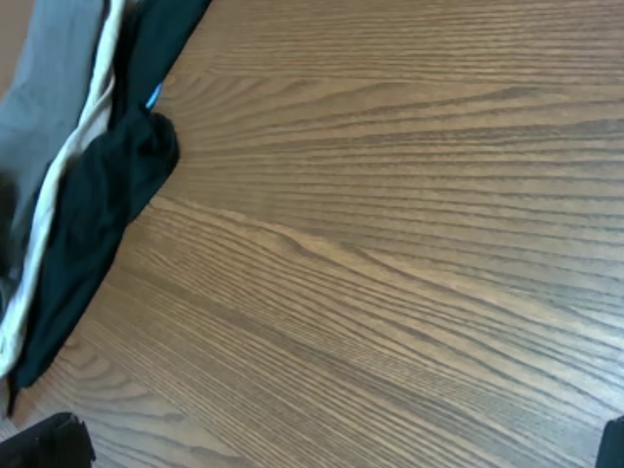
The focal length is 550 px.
Question: Compute the depth of the point at (319, 52) in camera coordinates. I need it in centimeters.
Answer: Roughly 44.0 cm

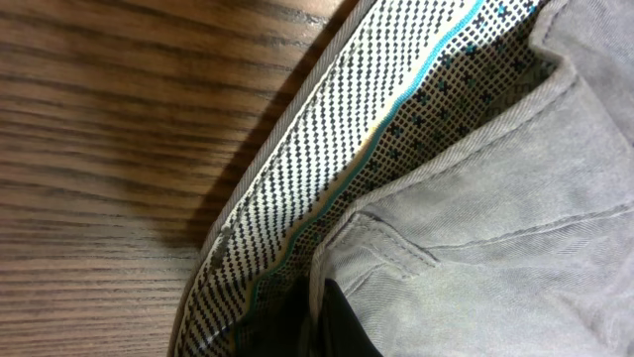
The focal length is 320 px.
Question: Compute the depth of the point at (558, 72) in camera coordinates. I need it in centimeters.
Answer: Roughly 8.7 cm

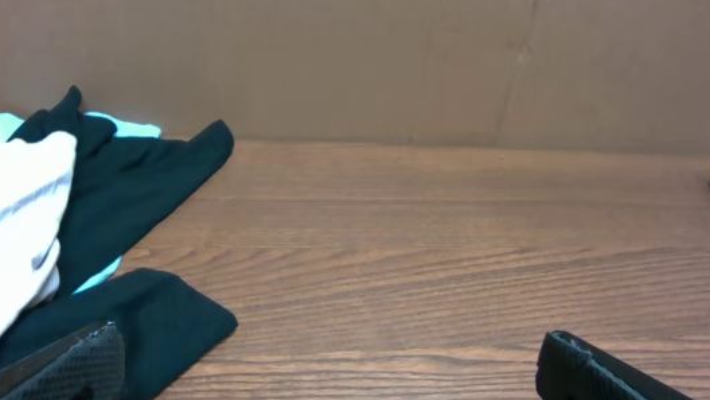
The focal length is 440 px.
Question: Compute the depth of the point at (705, 336) in camera coordinates. I need it in centimeters.
Answer: Roughly 37.5 cm

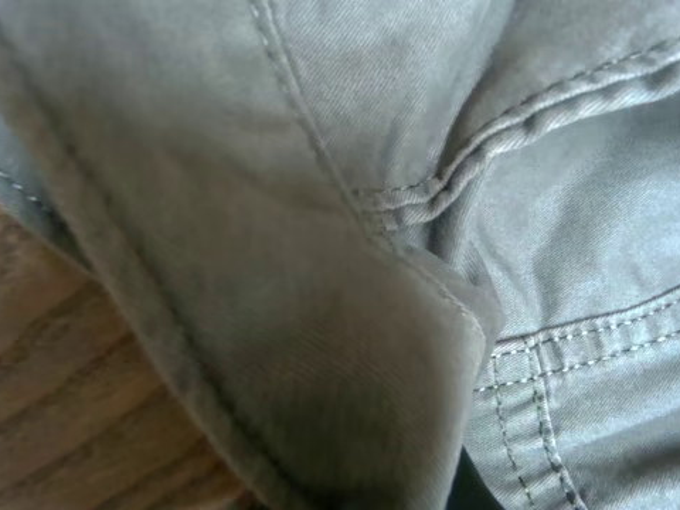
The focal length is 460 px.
Question: Compute the depth of the point at (628, 417) in camera coordinates. I need it in centimeters.
Answer: Roughly 12.3 cm

